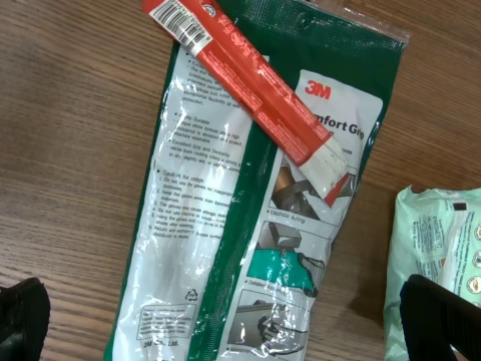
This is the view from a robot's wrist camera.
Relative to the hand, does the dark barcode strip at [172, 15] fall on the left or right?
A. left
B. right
A
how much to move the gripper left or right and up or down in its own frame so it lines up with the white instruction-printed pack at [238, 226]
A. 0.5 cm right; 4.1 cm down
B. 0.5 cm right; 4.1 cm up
A
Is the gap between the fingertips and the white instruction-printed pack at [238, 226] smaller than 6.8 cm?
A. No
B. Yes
A
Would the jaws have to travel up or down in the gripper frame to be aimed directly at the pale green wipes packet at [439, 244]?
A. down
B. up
A
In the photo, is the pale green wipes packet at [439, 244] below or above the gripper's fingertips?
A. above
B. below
A
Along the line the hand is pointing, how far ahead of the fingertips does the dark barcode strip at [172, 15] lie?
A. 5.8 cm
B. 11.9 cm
B
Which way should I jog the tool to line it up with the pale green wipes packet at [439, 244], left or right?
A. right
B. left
A
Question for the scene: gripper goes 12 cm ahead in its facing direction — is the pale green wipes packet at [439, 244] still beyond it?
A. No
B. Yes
A
